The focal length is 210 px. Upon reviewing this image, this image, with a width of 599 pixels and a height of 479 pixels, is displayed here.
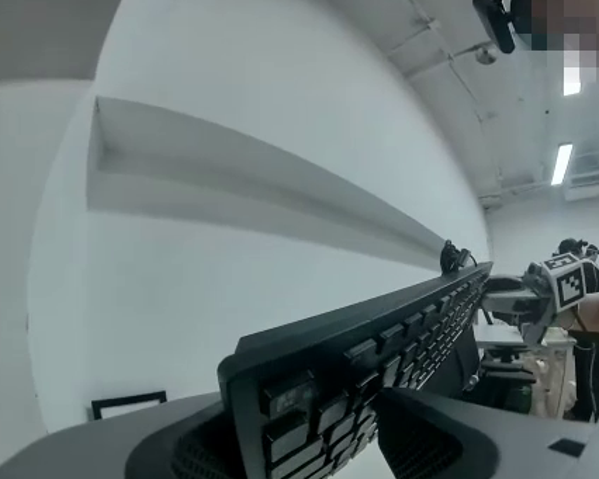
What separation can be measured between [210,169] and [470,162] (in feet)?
11.146

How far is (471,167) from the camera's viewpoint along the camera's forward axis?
2.568 meters

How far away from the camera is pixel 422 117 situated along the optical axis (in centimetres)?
155.7

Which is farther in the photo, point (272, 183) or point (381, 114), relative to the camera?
point (381, 114)

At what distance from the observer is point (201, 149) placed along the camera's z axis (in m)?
0.470

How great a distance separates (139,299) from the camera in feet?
1.223

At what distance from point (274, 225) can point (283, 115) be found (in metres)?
0.291

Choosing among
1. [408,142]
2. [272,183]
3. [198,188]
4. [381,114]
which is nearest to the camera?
[198,188]

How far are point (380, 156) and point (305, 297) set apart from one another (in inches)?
23.68

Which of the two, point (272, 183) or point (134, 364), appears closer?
point (134, 364)

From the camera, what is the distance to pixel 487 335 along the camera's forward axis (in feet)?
4.392

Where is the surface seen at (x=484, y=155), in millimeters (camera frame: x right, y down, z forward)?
(2442, -1282, 2293)

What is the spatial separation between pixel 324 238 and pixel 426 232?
650 mm

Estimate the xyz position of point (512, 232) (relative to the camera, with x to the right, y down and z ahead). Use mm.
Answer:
(3994, -351, 2987)

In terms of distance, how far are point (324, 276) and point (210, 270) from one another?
1.189 feet

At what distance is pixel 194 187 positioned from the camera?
1.682 ft

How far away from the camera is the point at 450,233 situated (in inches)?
49.33

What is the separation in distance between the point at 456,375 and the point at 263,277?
1185mm

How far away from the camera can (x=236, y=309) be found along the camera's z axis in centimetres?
49.0

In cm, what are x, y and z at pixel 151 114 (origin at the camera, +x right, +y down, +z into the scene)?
(-27.8, -24.7, 35.0)

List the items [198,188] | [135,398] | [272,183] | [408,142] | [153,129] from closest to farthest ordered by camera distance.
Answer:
1. [135,398]
2. [153,129]
3. [198,188]
4. [272,183]
5. [408,142]

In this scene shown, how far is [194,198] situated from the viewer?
1.660ft

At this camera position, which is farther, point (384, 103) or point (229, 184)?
point (384, 103)
